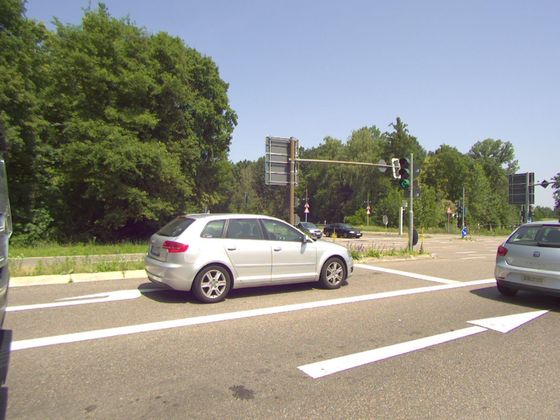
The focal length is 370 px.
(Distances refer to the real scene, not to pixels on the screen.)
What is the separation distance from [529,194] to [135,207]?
38.3m

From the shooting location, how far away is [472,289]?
746 cm

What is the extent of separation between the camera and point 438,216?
72.2 metres

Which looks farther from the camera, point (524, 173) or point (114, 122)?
point (524, 173)

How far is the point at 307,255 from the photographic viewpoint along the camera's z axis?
691 centimetres

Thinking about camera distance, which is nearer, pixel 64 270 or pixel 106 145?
pixel 64 270

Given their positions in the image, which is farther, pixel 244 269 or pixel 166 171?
pixel 166 171

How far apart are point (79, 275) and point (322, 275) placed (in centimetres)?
482

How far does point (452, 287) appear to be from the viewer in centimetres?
760

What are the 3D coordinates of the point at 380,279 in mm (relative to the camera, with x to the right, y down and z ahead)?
(2225, 1494, 8342)

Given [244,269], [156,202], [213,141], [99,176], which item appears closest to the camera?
[244,269]

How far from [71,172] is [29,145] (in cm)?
248

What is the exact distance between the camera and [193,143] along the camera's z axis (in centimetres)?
2656

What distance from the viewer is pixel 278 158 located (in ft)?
77.2

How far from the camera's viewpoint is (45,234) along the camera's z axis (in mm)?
21572

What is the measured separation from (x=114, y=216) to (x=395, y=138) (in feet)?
211

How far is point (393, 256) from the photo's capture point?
12.3 m

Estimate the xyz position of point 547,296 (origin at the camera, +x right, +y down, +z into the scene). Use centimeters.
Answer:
(463, 145, 666)

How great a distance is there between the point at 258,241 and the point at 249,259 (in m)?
0.37

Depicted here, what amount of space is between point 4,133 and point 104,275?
14.4 meters

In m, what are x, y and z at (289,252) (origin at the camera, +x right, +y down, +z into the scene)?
(0.16, 0.74, 6.73)

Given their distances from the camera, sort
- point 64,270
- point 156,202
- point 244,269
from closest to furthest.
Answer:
point 244,269, point 64,270, point 156,202

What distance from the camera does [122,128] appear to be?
828 inches
